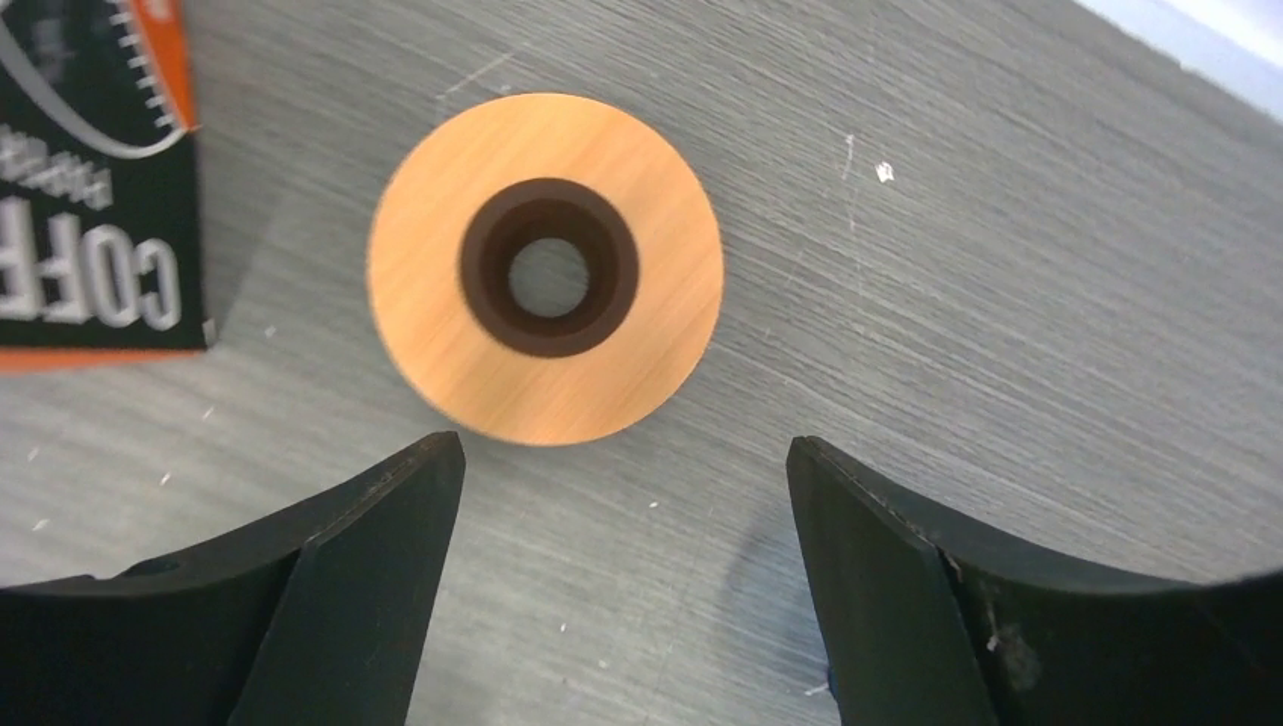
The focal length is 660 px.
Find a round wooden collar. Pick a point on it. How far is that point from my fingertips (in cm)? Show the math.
Where the fingertips would meet: pixel (620, 450), depth ≈ 14.9 cm
Round wooden collar: pixel (540, 167), depth ≈ 22.1 cm
Forward = object depth − fingertip depth = 22.1 − 14.9 = 7.2 cm
Right of the fingertips ≈ -2.8 cm
Down from the fingertips ≈ -8.7 cm
Total distance = √(forward² + right² + down²) = √(7.2² + (-2.8)² + (-8.7)²) = 11.6 cm
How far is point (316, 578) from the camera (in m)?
0.082
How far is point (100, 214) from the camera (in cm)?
17.7
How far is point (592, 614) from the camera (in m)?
0.251
